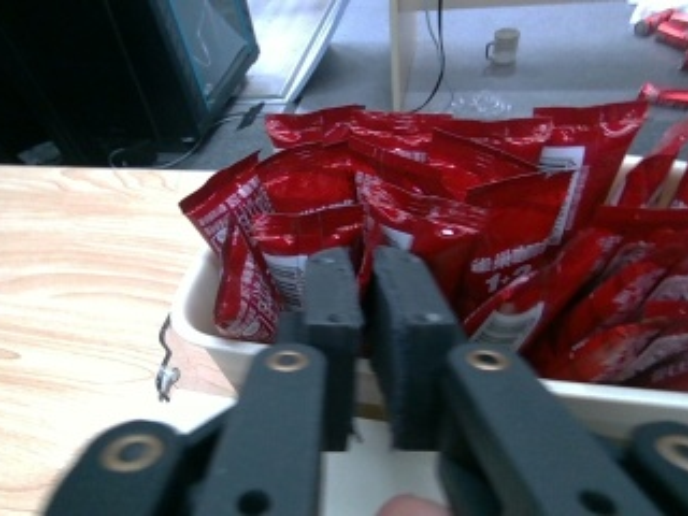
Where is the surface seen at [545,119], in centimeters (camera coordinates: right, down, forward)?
(5.0, -3.4, 11.8)

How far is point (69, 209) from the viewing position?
0.380m

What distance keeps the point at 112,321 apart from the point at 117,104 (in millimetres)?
1301

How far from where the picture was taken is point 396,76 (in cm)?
152.5

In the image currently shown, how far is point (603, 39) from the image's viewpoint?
176.3cm

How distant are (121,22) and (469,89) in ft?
3.680

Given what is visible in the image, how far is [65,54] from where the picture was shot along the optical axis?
124.2 cm

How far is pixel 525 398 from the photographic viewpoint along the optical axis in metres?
0.061

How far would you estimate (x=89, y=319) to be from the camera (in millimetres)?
299

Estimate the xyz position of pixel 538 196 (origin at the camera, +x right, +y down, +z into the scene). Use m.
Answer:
(0.046, -0.015, 0.113)

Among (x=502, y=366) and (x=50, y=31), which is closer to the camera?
(x=502, y=366)

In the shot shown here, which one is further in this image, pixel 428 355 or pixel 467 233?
pixel 467 233

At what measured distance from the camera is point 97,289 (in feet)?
1.035

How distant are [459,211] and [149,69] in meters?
1.441

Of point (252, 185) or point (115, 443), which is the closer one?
point (115, 443)

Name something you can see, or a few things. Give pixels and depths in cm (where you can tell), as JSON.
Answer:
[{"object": "small metal clip", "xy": [166, 373]}, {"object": "red packet", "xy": [319, 231], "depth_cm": 9.6}]

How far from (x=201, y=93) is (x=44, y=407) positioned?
1.421 meters

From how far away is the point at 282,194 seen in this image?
12.0 cm
